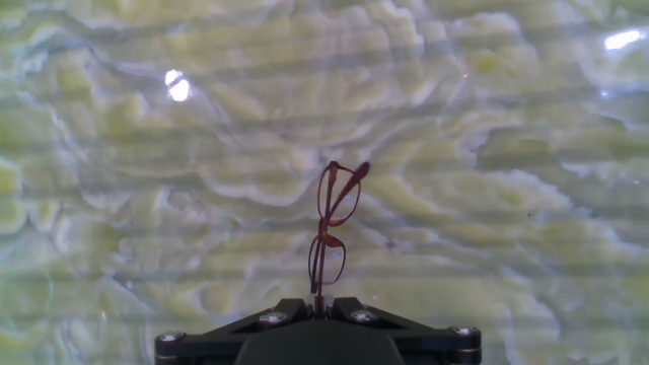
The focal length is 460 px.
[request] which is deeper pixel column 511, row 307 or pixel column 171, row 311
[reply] Pixel column 171, row 311.
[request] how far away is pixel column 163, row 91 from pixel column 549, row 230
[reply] About 301 mm.
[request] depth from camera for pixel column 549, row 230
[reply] About 317 mm.
